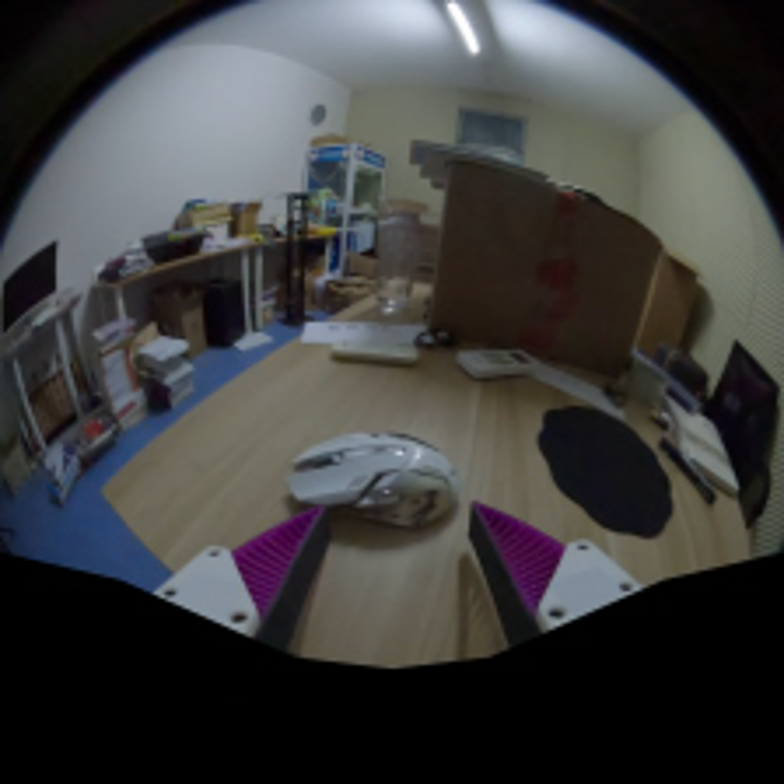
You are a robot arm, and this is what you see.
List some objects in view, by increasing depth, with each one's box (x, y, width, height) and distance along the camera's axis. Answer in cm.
white computer mouse: [287, 434, 171, 94]; 19.4 cm
black mouse pad: [539, 406, 133, 133]; 28.1 cm
white calculator: [455, 350, 81, 28]; 41.5 cm
large cardboard box: [430, 161, 232, 217]; 43.2 cm
stack of paper: [140, 336, 49, 38]; 122.9 cm
large cardboard box: [178, 203, 53, 25]; 158.4 cm
large cardboard box: [154, 284, 52, 73]; 161.9 cm
black computer tower: [203, 280, 42, 66]; 184.5 cm
large cardboard box: [231, 200, 31, 38]; 194.4 cm

